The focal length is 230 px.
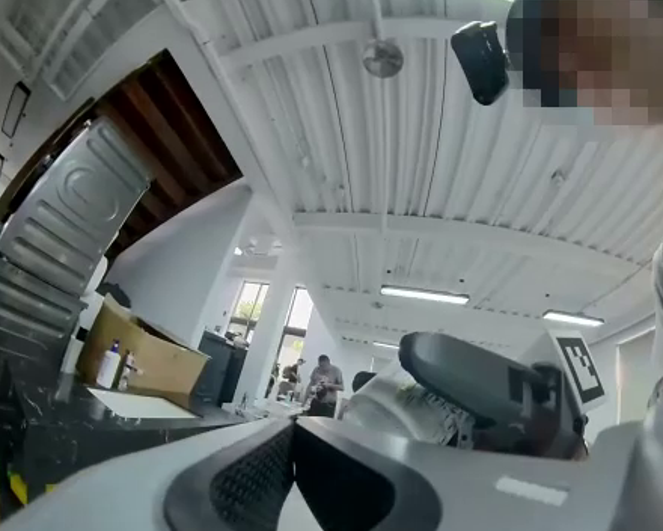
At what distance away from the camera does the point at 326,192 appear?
95.89 inches

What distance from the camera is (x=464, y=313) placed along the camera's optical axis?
3997 mm

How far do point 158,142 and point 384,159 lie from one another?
188.9cm

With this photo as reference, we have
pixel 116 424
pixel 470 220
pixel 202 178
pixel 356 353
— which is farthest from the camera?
pixel 356 353

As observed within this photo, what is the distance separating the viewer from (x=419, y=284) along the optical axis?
11.956 ft

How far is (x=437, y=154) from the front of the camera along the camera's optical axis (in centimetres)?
183.2

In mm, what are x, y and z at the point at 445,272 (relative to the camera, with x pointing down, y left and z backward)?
(61, -1648, -3219)

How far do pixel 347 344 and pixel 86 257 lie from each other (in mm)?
5327

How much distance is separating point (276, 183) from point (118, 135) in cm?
142.3

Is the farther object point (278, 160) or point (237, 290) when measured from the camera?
point (237, 290)

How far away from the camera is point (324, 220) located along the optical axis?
263.4 centimetres

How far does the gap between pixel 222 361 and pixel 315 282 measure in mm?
2340

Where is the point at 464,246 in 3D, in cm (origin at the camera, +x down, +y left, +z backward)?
(-26.6, -162.1, -267.5)

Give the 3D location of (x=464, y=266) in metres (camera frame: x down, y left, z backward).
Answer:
(-0.036, -1.825, -2.994)

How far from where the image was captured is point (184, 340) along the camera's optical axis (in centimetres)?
142.4

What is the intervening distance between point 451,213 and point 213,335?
2641 mm

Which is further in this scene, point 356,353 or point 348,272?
point 356,353

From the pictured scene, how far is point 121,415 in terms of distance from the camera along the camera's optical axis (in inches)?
16.14

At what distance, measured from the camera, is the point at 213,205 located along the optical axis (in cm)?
221.7

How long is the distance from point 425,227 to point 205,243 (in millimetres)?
2204

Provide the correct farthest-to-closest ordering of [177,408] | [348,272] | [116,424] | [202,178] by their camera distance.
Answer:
[348,272] > [202,178] > [177,408] > [116,424]

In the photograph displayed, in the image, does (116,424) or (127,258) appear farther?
(127,258)

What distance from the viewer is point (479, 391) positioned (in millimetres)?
109
